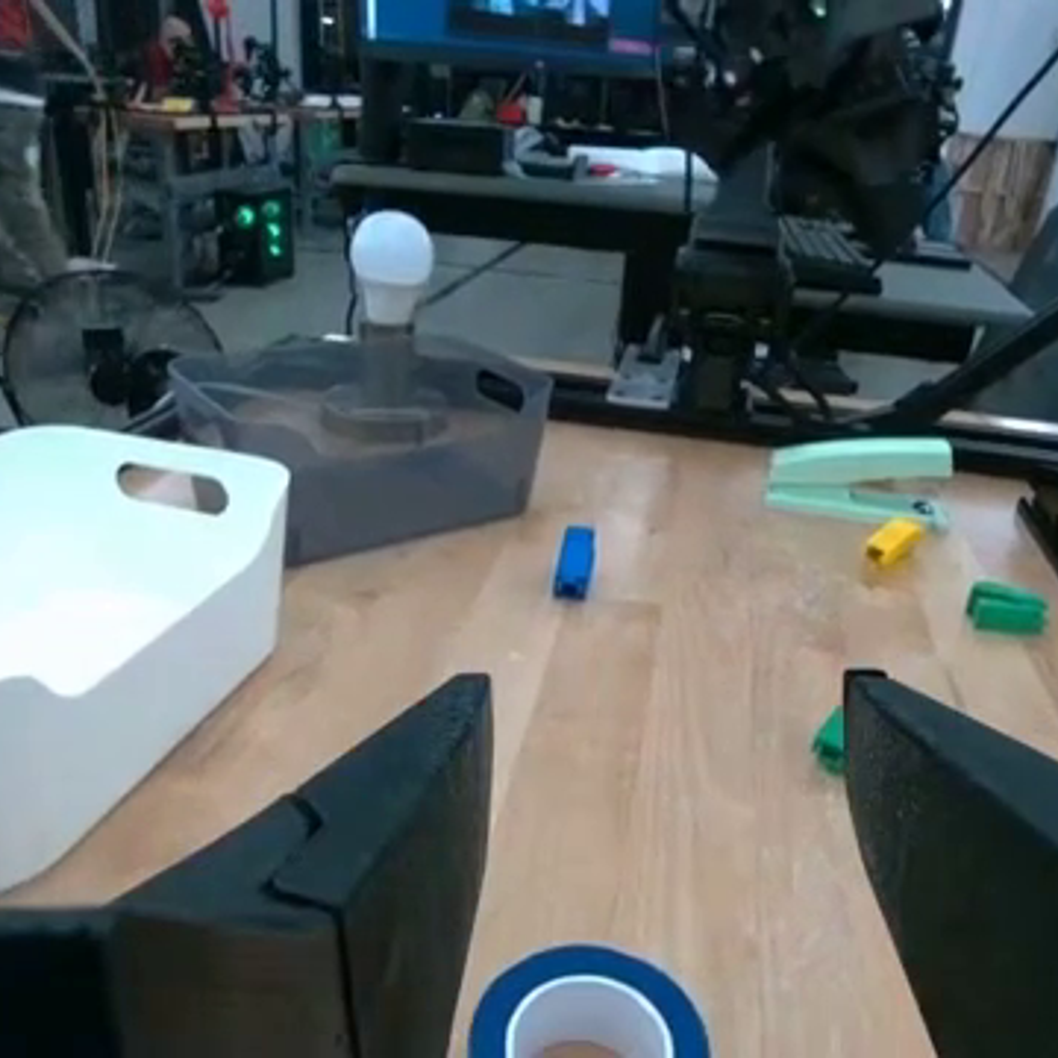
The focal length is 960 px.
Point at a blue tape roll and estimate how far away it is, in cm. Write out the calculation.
Pixel: (577, 988)
Endpoints: (483, 1002), (692, 1002)
Apparent size = 692 − 483 = 209 px
Physical size ≈ 5.4 cm
Depth = focal length × physical size / apparent size = 960 × 5.4 / 209 = 24.8 cm
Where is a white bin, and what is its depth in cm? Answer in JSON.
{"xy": [1, 621], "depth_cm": 41.8}
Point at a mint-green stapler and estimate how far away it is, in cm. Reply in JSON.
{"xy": [824, 474], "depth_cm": 62.5}
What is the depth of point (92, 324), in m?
2.43
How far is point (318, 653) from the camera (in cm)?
43.0
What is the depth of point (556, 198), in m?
1.01
